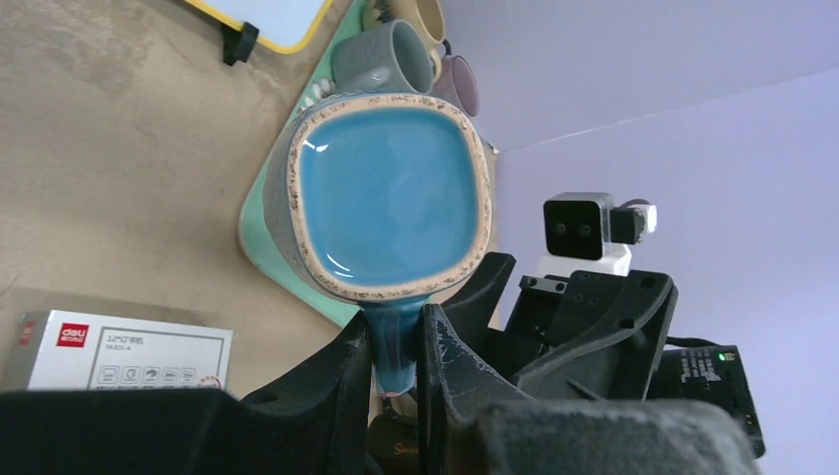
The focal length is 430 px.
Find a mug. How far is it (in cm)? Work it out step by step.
Pixel: (377, 208)
Endpoints: (307, 284), (484, 159)
Size in pixels = √((484 - 307)² + (284 - 159)²) = 217 px
Physical size ≈ 5.8 cm
Distance from the camera = focal length · physical size / size in pixels = 430 · 5.8 / 217 = 11.5 cm
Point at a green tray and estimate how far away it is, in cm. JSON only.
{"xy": [260, 249], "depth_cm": 38.2}
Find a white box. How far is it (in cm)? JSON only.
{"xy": [77, 350], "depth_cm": 23.1}
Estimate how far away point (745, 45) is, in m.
0.667
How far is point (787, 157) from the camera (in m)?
0.710
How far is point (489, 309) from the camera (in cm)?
27.1
